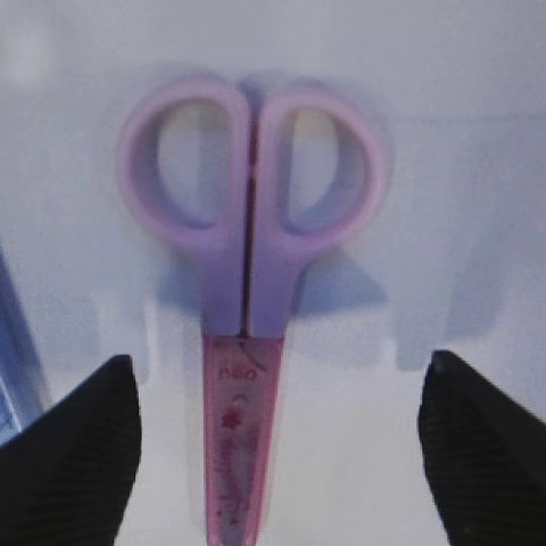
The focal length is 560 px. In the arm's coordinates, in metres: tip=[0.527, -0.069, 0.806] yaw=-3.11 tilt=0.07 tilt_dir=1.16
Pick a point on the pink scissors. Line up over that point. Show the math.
Pink scissors: pixel (248, 342)
Where the gripper would land: (278, 354)
Gap right in the picture: about -0.007 m
Gap up in the picture: about 0.003 m
Picture right, in the arm's axes = (cos(yaw), sin(yaw)) = (cos(-3.11), sin(-3.11)) = (-1.000, -0.032)
Picture up, in the arm's axes = (-sin(yaw), cos(yaw)) = (0.032, -1.000)
Move = gap right * picture right + gap up * picture up = -0.007 * (-1.000, -0.032) + 0.003 * (0.032, -1.000) = (0.007, -0.003) m
Target = tip + move = (0.527, -0.069) + (0.007, -0.003) = (0.534, -0.072) m
Distance to move = sqrt(0.007^2 + (-0.003)^2) = 0.008 m
Lined up already (within 0.02 m)? 0.008 < 0.02, so yes
